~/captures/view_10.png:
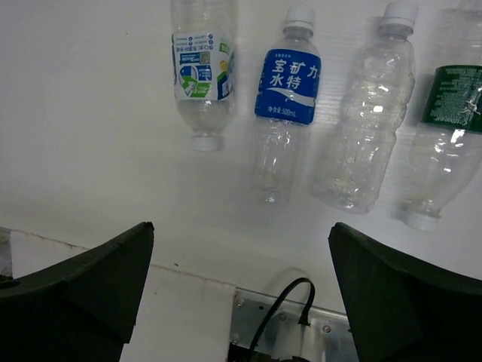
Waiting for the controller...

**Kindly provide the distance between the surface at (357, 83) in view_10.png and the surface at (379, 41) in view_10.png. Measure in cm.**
4.8 cm

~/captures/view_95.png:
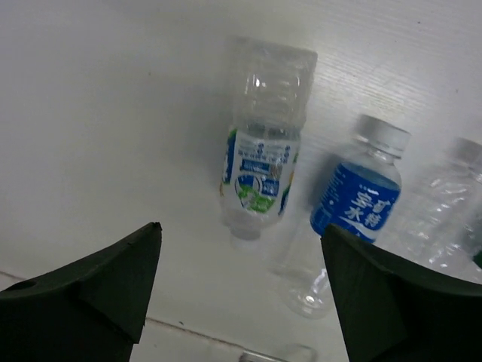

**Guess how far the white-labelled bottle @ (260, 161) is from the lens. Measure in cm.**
24.4 cm

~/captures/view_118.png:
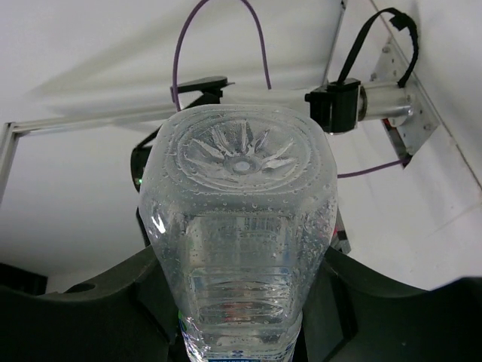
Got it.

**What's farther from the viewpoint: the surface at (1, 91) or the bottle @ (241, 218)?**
the surface at (1, 91)

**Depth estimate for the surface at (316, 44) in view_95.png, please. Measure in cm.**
26.4 cm

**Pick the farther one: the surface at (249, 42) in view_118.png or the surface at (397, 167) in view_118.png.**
the surface at (249, 42) in view_118.png

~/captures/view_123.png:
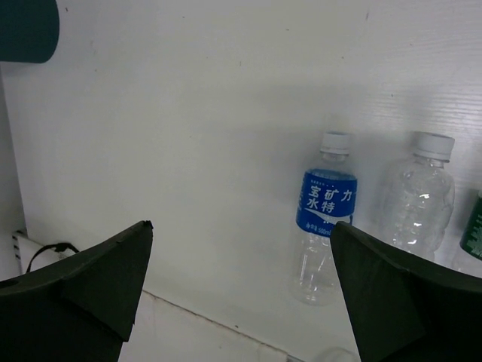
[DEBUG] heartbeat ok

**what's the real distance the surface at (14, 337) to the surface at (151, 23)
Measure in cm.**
50.3 cm

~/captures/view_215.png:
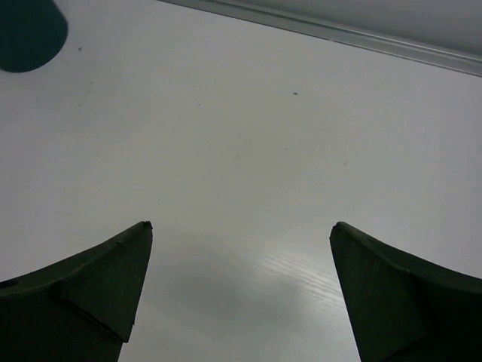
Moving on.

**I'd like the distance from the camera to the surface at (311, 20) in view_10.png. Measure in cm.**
30.0 cm

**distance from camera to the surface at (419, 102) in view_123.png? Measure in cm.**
31.6 cm

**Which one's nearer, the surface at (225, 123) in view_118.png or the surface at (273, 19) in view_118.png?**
the surface at (225, 123) in view_118.png

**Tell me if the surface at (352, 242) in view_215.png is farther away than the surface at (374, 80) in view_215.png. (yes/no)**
no

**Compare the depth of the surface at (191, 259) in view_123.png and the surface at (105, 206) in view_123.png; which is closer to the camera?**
the surface at (191, 259) in view_123.png

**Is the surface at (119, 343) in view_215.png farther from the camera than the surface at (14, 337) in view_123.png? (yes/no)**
yes

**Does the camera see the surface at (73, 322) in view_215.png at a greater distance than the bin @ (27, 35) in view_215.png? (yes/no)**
no

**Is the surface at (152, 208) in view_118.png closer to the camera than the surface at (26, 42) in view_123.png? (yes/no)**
yes

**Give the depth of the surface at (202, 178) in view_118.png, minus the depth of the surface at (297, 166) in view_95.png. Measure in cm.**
-22.3 cm

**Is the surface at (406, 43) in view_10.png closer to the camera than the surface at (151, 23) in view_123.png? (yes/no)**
yes

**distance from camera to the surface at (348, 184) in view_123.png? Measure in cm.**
32.1 cm

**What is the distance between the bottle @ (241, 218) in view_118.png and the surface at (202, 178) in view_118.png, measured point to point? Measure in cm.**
1.7 cm

